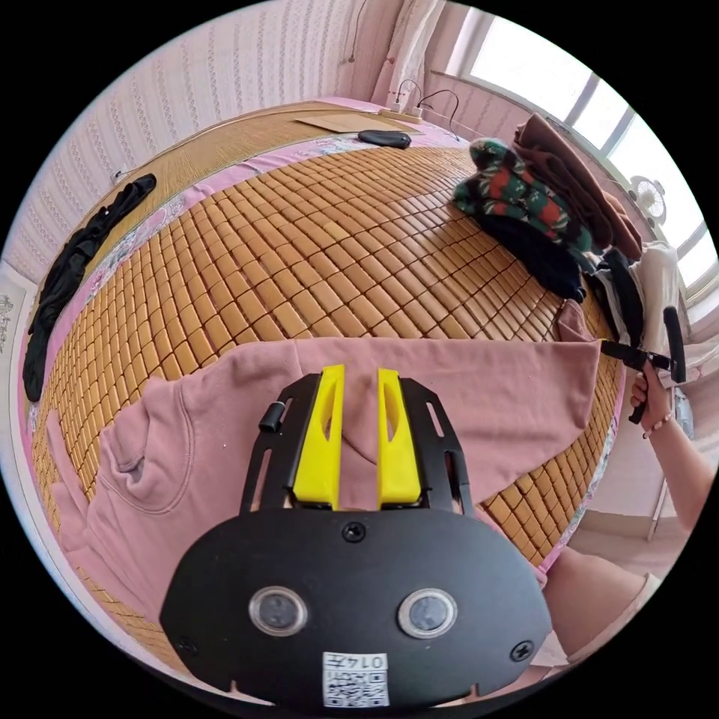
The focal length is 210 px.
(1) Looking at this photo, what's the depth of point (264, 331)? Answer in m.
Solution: Around 0.187 m
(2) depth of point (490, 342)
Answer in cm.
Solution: Around 21.0 cm
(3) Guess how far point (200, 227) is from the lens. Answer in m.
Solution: Around 0.214 m
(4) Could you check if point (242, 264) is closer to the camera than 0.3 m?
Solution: Yes
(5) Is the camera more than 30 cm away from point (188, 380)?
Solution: No
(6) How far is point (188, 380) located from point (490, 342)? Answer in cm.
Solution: Around 30.0 cm
